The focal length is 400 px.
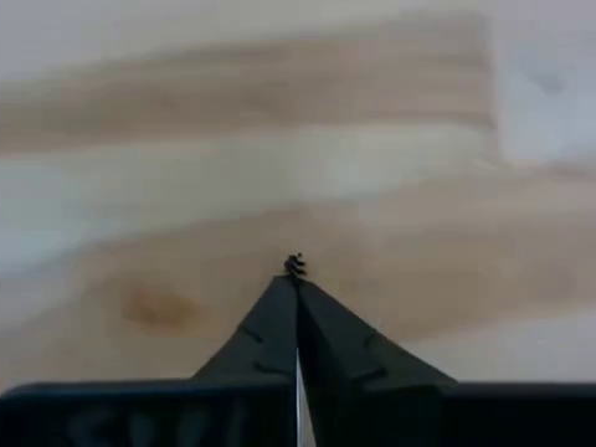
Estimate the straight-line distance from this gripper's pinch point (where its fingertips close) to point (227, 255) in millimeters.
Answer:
23

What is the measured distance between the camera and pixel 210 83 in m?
0.107

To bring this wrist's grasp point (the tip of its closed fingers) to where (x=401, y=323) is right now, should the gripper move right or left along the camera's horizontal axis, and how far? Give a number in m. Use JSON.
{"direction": "right", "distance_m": 0.030}

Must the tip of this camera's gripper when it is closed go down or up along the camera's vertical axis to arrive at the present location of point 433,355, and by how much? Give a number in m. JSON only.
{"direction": "down", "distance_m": 0.020}

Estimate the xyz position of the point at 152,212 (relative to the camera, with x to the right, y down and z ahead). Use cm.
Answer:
(-4.1, -0.3, 10.9)

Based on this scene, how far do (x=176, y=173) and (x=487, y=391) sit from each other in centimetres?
9.1

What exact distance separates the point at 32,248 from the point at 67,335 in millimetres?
27

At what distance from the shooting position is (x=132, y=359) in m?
0.113

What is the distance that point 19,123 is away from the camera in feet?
0.332

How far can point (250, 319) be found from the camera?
0.079 meters

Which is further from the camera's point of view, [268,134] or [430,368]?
[268,134]

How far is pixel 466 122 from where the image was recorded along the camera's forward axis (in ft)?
0.384

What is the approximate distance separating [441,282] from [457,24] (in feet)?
0.237

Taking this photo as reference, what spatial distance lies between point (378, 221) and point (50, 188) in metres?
0.092

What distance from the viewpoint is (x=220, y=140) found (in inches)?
4.28

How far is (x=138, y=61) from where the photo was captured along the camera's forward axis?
0.339ft

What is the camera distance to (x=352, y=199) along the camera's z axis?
115mm

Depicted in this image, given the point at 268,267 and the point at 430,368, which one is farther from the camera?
the point at 268,267

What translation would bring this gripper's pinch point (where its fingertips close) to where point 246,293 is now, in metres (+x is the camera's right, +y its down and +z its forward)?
(-0.015, 0.000, 0.005)

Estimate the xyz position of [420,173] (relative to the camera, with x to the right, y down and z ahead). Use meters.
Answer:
(0.034, -0.014, 0.117)

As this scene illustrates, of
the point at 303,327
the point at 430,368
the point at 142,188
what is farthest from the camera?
the point at 142,188

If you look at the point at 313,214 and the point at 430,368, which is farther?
the point at 313,214

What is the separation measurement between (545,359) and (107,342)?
0.436ft

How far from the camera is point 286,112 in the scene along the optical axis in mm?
110

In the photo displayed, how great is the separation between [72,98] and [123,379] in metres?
0.080

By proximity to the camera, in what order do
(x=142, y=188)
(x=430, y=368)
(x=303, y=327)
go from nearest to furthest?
(x=430, y=368), (x=303, y=327), (x=142, y=188)

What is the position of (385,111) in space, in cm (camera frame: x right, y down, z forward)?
(2.4, -3.1, 11.4)
